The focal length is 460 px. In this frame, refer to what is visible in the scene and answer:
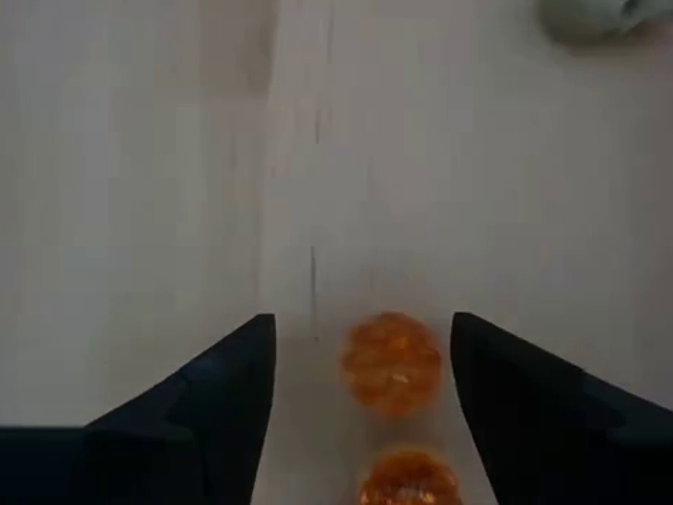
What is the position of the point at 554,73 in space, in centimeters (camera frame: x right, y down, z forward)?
(5.6, -4.7, 12.2)

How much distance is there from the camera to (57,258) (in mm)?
124

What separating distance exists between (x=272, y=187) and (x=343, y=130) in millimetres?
24

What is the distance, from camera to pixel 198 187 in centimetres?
12.4

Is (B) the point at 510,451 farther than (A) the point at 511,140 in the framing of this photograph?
No

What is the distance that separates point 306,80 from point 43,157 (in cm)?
7.8

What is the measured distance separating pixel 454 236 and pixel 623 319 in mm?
45

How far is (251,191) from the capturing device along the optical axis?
123 millimetres

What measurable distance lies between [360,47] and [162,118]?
0.06 metres

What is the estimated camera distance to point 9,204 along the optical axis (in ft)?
0.41

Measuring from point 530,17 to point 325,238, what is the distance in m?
0.08

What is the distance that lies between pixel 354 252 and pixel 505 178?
4.3 centimetres

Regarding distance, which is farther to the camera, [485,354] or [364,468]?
[364,468]

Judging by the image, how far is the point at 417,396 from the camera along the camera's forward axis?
10.8 cm

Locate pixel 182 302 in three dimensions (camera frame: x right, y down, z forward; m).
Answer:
(-0.041, 0.013, 0.121)

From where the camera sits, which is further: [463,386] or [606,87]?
[606,87]

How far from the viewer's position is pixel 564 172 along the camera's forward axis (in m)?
0.12

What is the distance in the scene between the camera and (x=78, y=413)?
0.391 ft

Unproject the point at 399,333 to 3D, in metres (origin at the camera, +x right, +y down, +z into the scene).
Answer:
(0.015, 0.019, 0.110)

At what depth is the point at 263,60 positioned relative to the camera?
4.99 inches

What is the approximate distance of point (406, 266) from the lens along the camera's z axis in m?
0.12
